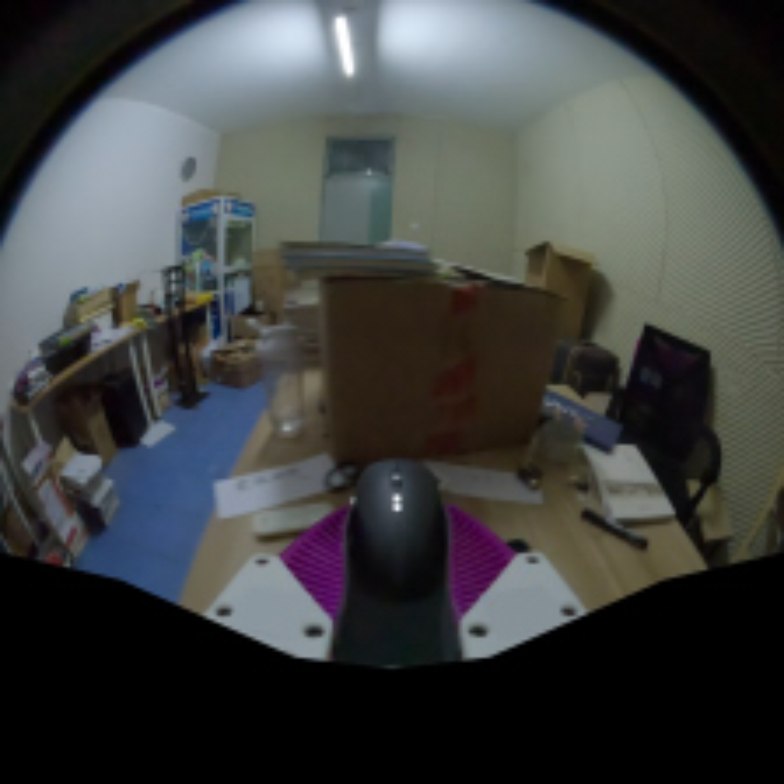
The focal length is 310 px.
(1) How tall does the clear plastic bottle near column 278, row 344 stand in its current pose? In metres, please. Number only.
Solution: 0.206
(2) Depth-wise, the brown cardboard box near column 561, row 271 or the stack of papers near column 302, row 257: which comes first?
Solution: stack of papers
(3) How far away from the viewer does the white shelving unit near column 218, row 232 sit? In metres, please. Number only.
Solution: 2.419
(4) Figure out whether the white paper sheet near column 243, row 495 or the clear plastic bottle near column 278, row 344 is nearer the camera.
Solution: white paper sheet
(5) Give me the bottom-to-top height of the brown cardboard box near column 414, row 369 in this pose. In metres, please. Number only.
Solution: 0.297
